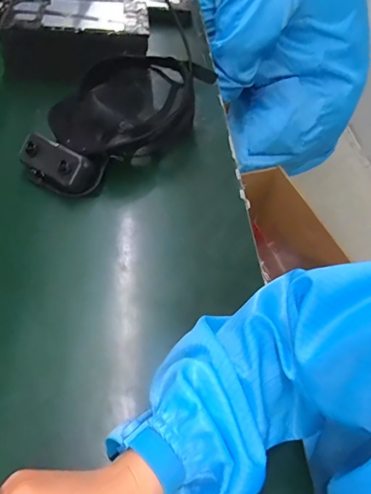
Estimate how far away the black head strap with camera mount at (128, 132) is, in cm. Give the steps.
Edges: (55, 193), (186, 61)
Actual size ≈ 27.9 cm
Size in pixels = √((186 − 55)² + (193 − 61)²) = 186 px
Focal length ≈ 370 px
Distance from the camera = focal length × actual size / size in pixels = 370 × 27.9 / 186 = 55.5 cm
